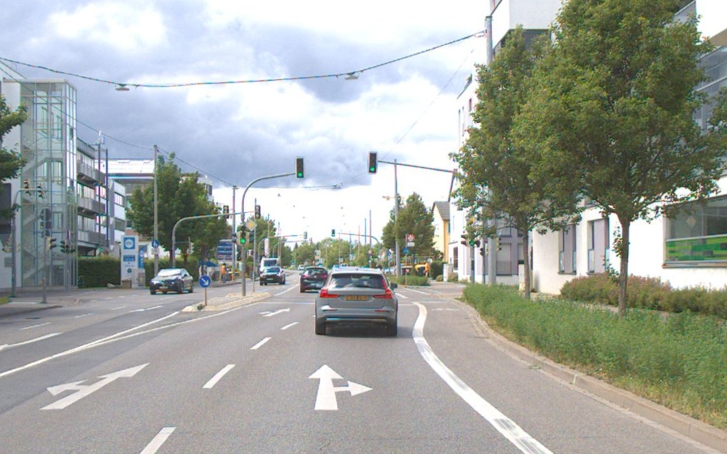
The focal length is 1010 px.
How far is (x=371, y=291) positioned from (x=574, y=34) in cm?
681

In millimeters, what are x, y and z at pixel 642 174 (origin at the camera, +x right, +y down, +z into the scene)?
(5031, -903, 18273)

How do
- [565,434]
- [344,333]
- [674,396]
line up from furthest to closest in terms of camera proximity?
[344,333] > [674,396] > [565,434]

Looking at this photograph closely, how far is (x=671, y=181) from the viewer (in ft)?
59.6

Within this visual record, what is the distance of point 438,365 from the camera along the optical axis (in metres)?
16.1

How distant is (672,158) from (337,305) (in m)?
7.52

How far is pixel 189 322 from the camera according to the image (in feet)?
89.7

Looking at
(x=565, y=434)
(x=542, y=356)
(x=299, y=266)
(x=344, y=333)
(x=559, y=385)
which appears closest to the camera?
(x=565, y=434)

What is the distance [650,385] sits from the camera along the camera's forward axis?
11.9 m

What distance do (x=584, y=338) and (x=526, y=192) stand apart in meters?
15.1

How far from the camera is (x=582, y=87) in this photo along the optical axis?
1728cm

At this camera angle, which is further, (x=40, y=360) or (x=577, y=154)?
(x=577, y=154)

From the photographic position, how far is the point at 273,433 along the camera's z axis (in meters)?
9.27

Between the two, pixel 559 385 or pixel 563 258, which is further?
pixel 563 258

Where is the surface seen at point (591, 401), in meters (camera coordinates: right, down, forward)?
(2.68, 1.96, 11.88)

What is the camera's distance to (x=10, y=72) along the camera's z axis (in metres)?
73.6

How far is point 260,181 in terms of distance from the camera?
156ft

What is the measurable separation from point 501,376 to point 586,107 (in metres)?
4.89

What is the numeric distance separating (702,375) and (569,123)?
25.1ft

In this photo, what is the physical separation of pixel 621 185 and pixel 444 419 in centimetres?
950

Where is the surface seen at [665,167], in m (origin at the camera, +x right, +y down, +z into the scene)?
(5.36, -1.02, 18.00)

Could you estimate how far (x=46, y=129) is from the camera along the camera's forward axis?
75295 millimetres
